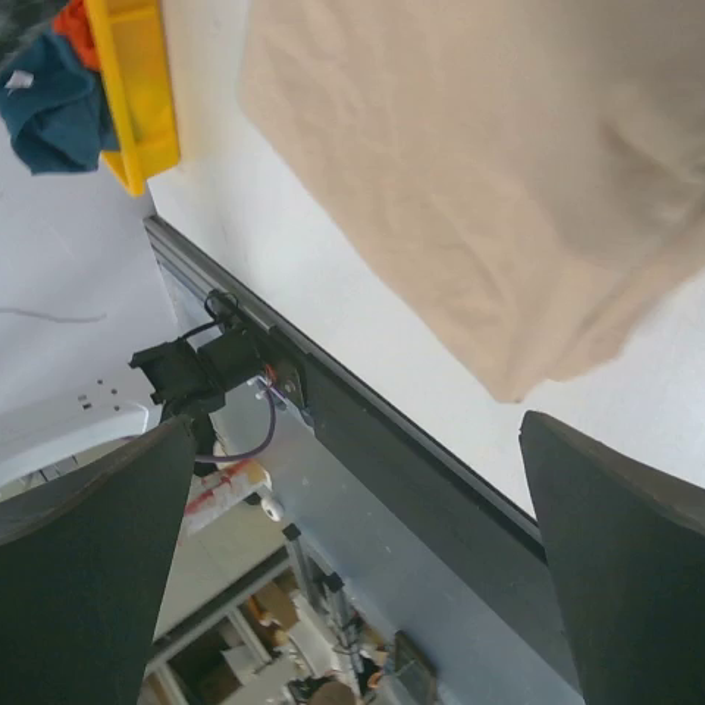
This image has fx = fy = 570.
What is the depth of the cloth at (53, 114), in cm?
47.8
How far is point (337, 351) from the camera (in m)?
0.53
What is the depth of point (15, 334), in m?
0.82
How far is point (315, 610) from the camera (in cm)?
114.5
